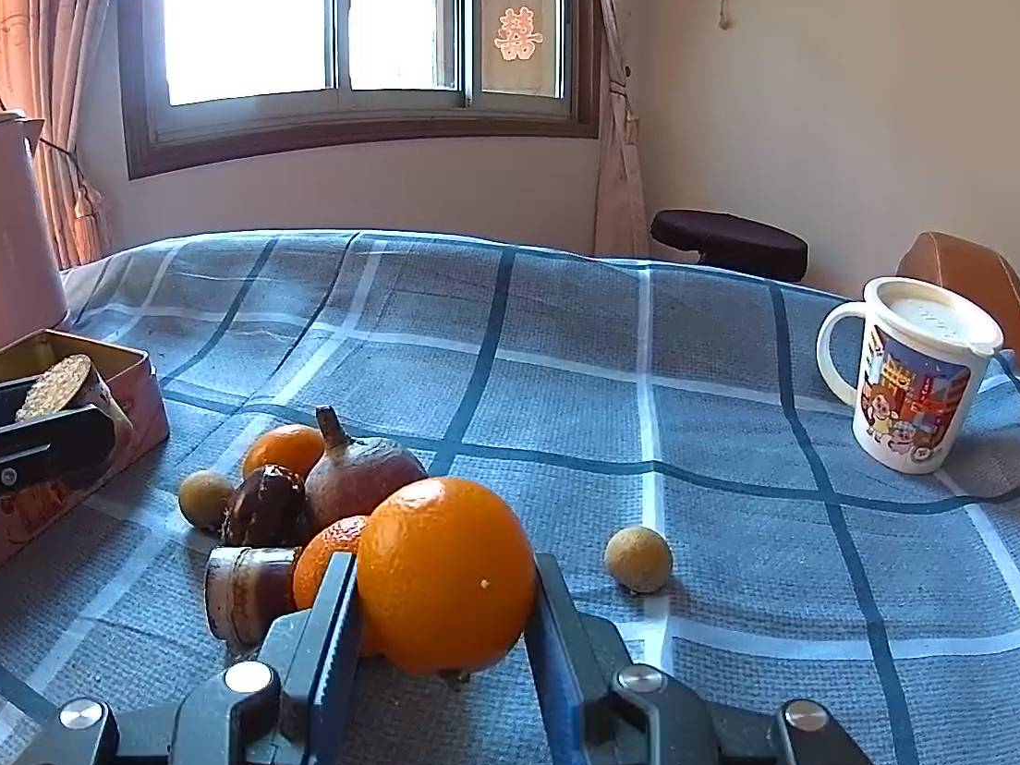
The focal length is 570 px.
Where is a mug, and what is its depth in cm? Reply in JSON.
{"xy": [906, 377], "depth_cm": 23.4}
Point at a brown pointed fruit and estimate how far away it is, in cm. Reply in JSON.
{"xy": [361, 475], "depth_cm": 20.3}
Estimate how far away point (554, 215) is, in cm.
209.6
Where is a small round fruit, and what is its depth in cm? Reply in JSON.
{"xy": [638, 557], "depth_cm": 19.7}
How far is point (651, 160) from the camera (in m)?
2.21
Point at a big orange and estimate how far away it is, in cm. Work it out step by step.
Position in the image: (446, 572)
Opposite edges: (358, 577), (535, 573)
Size in pixels = sqrt((535 - 358)**2 + (577 - 573)**2) = 177 px
Actual size ~ 3.2 cm
Distance = focal length * actual size / size in pixels = 570 * 3.2 / 177 = 10.3 cm
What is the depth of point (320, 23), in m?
1.25
